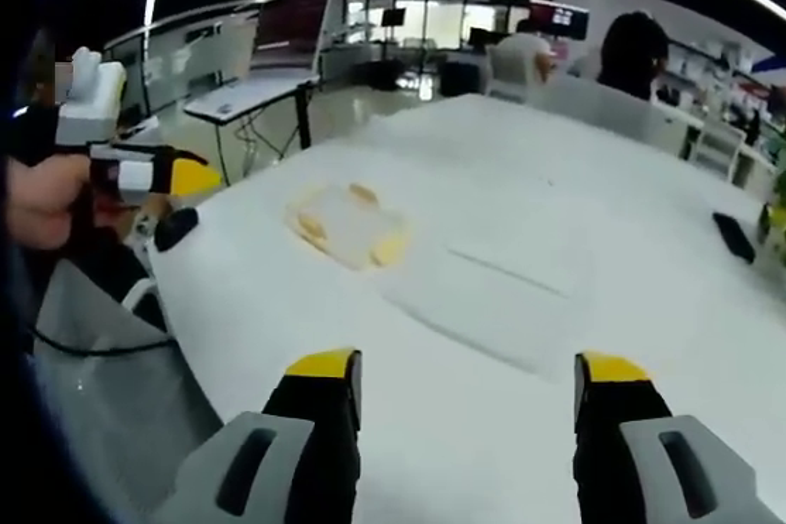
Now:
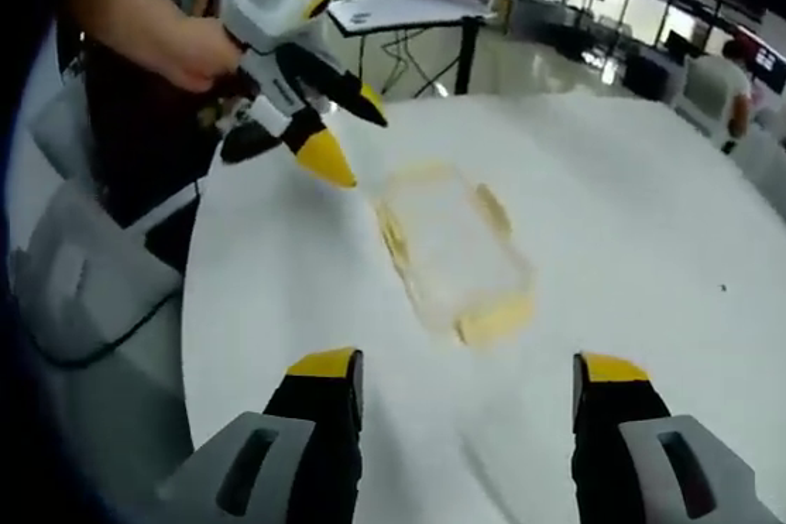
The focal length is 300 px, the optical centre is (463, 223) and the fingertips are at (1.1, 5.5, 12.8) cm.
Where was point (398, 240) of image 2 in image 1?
[314, 228]
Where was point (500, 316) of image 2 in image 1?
[393, 246]
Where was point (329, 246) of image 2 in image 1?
[269, 254]
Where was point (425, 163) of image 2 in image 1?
[308, 190]
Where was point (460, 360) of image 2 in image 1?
[381, 276]
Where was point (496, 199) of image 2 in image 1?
[363, 185]
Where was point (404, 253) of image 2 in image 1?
[321, 234]
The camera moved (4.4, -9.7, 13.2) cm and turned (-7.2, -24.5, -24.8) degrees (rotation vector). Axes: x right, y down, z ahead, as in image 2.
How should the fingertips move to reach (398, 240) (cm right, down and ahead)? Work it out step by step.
In image 1: (314, 228)
Lens distortion: too large to triangulate
Depth ≈ 23.5 cm
Right of the camera = (x - centre x) × depth / focal length = (398 - 463) × 23.5 / 300 = -5.1 cm
Down from the camera = (y - centre y) × depth / focal length = (240 - 223) × 23.5 / 300 = 1.3 cm
From the fingertips = (right, down, depth) - fingertips = (-5.1, 1.3, 23.5) - (1.1, 5.5, 12.8) = (-6.2, -4.2, 10.7) cm
Between the fingers? no
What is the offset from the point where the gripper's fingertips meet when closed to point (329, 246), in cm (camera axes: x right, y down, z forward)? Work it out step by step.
In image 1: (269, 254)
Lens distortion: too large to triangulate
Depth ≈ 25.2 cm
Right of the camera ≈ -12.1 cm
Down from the camera ≈ 2.1 cm
From the fingertips = (right, down, depth) - fingertips = (-12.1, 2.1, 25.2) - (1.1, 5.5, 12.8) = (-13.2, -3.4, 12.4) cm
Between the fingers? no
